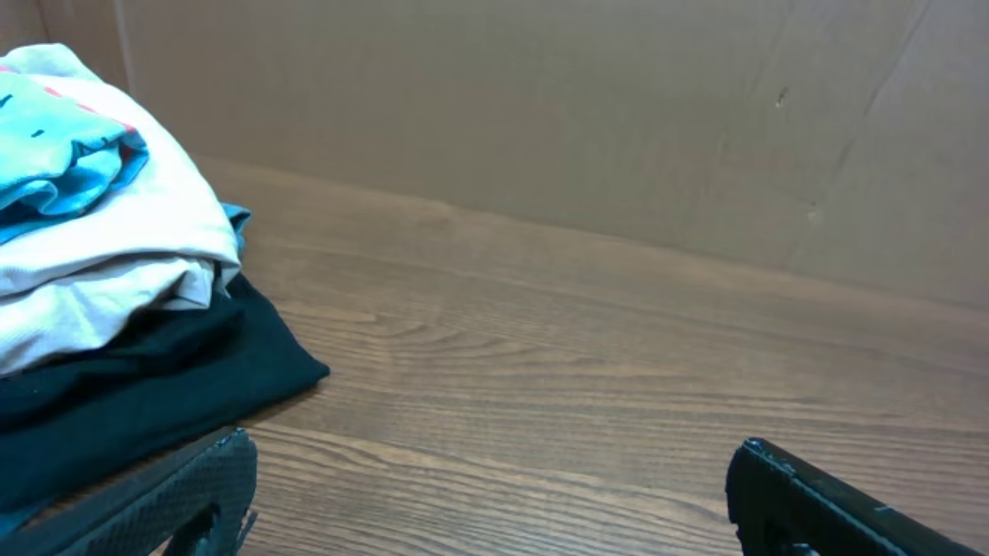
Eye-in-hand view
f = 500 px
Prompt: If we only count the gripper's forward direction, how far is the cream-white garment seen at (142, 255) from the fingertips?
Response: 15.7 cm

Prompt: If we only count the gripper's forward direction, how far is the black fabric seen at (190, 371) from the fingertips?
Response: 15.2 cm

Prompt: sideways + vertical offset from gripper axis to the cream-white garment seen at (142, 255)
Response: 17.6 cm left, then 2.7 cm down

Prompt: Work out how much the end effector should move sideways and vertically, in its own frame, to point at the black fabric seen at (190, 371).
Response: 16.8 cm left, then 9.4 cm down

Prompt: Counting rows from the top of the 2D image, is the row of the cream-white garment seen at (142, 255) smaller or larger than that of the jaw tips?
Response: smaller

